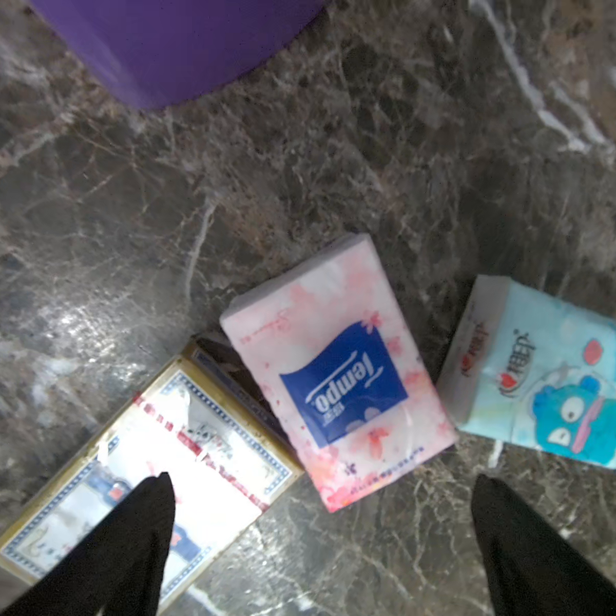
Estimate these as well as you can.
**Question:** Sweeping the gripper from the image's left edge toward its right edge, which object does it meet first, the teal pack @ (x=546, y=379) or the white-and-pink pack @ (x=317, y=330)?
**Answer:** The white-and-pink pack

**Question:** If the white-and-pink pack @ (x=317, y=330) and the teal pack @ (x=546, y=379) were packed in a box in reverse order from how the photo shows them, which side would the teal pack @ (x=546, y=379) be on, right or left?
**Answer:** Left

